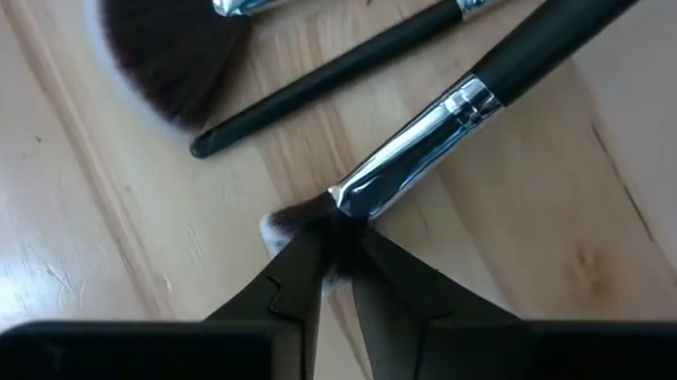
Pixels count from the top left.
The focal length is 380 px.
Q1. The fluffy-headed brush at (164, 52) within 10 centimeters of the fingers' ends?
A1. yes

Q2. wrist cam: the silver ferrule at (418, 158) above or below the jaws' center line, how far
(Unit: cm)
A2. up: 2.8 centimeters

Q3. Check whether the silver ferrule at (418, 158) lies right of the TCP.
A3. yes

